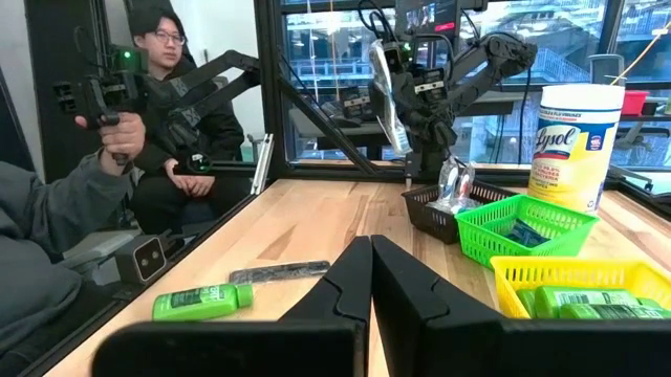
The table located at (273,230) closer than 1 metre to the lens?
yep

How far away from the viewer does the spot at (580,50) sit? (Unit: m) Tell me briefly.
About 3.061 metres.

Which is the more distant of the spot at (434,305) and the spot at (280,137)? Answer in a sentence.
It would be the spot at (280,137).

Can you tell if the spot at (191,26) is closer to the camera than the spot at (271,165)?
nope

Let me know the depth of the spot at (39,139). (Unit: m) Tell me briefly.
1.676 metres.

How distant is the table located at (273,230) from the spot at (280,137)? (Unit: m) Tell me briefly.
About 0.313 metres apart.

